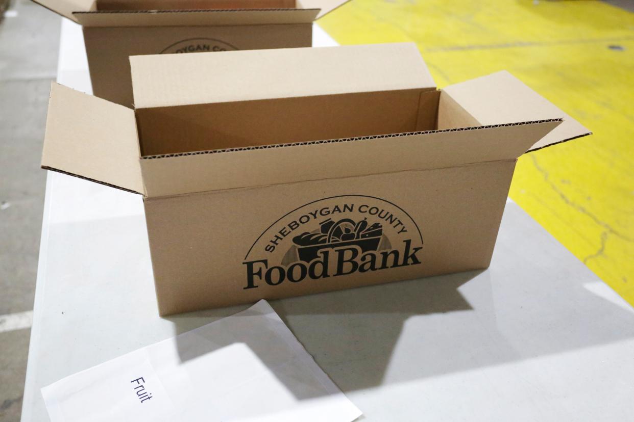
the open box flap at pixel <337, 158> max extent: 16.8 in
the open box flap at pixel <337, 158> depth: 29.7 in
